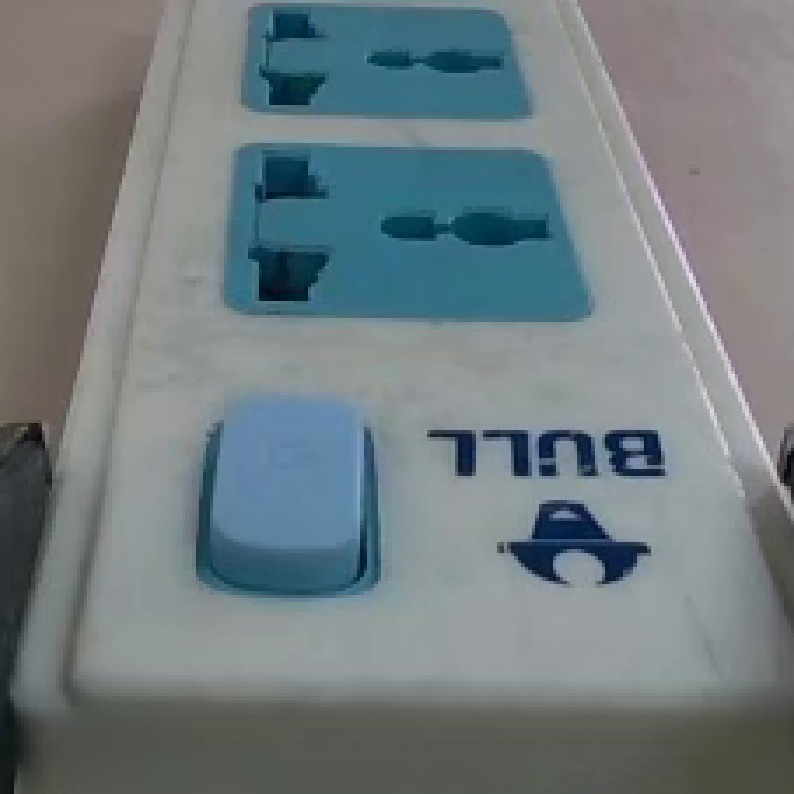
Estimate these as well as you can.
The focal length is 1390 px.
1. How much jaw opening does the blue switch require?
roughly 1 cm
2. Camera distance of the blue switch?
Maybe 9 cm.
